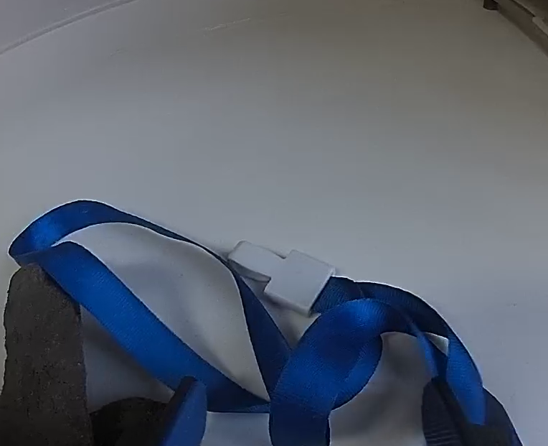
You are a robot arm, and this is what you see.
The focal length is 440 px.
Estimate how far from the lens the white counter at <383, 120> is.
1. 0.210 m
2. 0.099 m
1
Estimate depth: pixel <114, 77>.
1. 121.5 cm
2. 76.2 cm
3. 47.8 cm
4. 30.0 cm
4
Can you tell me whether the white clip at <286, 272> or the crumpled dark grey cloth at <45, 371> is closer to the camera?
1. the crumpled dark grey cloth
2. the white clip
1
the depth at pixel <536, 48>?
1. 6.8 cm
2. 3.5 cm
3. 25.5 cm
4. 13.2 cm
3
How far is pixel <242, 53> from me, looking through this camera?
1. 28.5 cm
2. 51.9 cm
1
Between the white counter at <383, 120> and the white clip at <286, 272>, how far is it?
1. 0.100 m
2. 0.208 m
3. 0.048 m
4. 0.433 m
1
